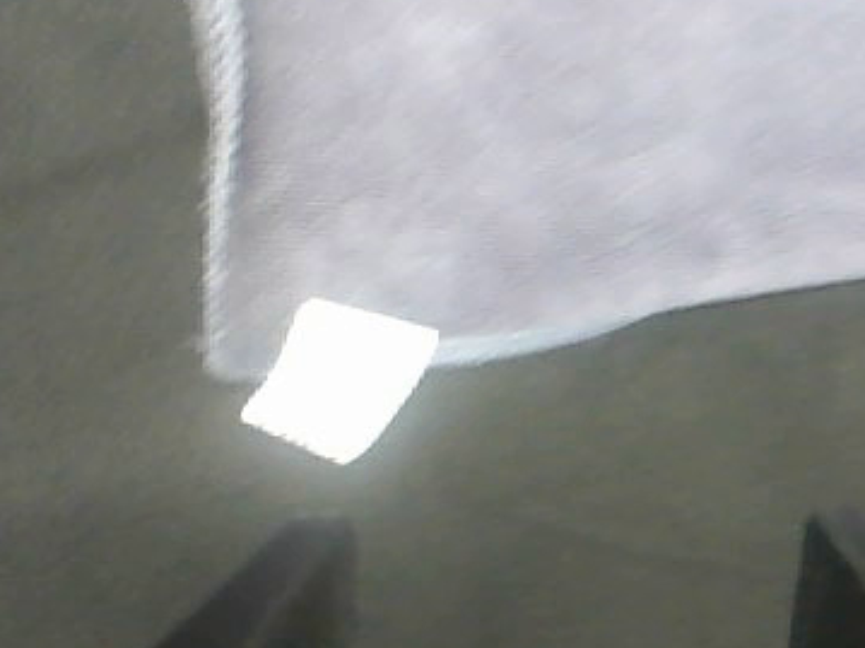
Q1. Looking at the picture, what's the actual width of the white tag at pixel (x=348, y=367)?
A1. Probably around 2.5 centimetres.

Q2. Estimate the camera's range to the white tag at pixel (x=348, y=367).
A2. Roughly 22.6 centimetres.

